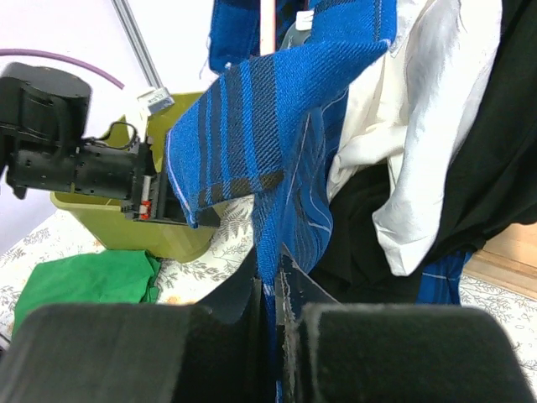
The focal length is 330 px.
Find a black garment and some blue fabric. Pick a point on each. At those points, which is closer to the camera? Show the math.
Black garment: at (508, 189), depth ~ 33.2 cm
Blue fabric: at (440, 277), depth ~ 48.0 cm
Compare the depths: 33.2 < 48.0
Closer to the camera: black garment
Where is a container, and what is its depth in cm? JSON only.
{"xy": [181, 243], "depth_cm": 57.3}
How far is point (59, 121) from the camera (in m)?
0.295
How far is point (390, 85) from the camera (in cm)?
32.2
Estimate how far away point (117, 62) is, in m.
0.910
